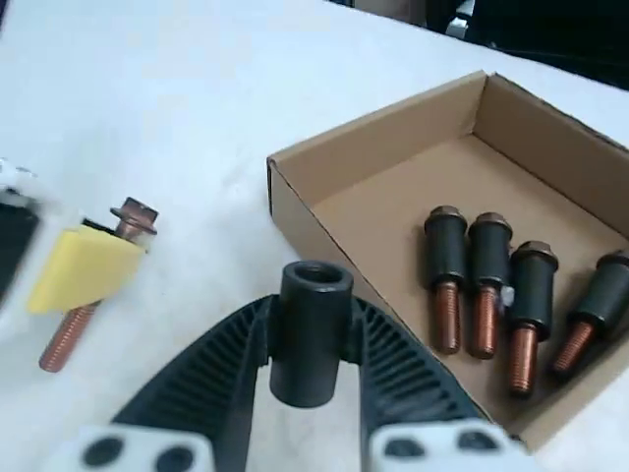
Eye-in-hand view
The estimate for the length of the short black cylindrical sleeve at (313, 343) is 40 mm.
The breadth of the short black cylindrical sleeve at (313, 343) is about 21 mm.
